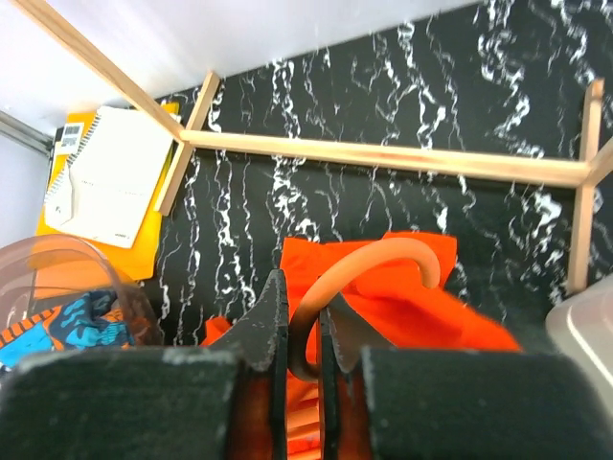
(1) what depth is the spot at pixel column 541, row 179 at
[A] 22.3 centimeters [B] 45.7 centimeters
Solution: B
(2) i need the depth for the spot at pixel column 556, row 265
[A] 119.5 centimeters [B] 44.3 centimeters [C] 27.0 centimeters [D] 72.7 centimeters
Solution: B
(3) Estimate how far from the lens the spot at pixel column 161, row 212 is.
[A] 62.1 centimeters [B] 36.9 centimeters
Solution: A
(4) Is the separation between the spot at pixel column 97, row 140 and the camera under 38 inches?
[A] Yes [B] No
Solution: A
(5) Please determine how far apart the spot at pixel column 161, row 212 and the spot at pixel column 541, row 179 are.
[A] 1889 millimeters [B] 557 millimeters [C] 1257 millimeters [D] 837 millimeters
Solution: B
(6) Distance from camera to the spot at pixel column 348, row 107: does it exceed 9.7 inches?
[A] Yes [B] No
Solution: A
